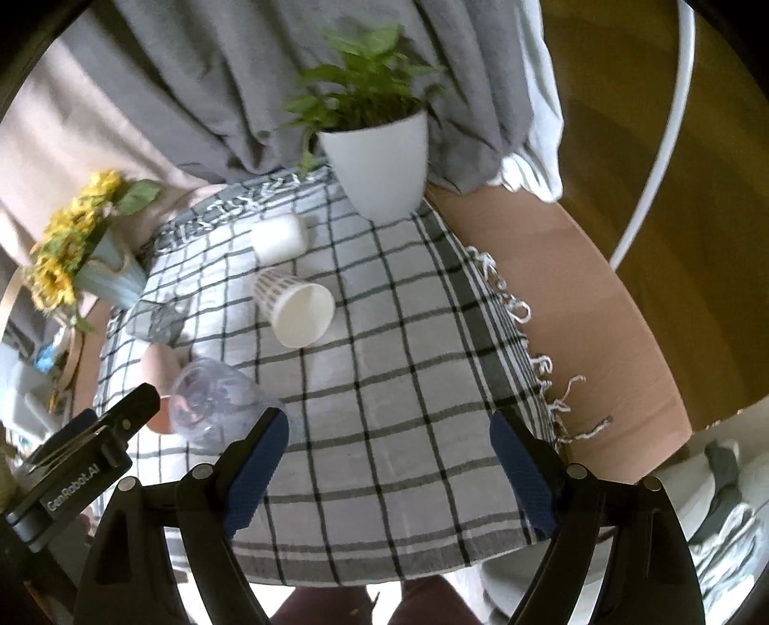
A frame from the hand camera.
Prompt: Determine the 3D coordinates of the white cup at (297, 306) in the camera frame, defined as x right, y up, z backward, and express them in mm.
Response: (-93, 24, -295)

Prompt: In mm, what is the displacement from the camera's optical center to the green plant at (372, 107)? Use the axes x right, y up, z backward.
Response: (-20, 285, -300)

